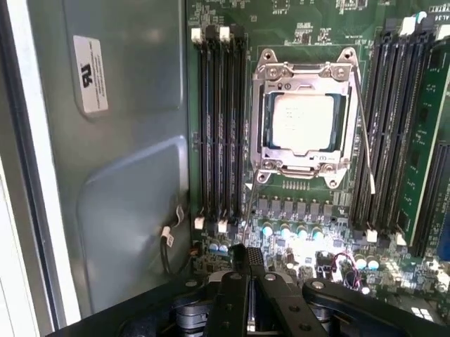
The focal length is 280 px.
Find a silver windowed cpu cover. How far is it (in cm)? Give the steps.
Position in the image: (304, 72)
Edge pixels: (301, 178), (306, 65)
Size in the image = √((306 − 301)² + (178 − 65)²) = 113 px
Real size ≈ 8.4 cm
Depth = focal length × real size / size in the image = 280 × 8.4 / 113 = 20.8 cm
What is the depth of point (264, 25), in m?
0.20
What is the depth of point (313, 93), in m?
0.20
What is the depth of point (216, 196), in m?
0.24
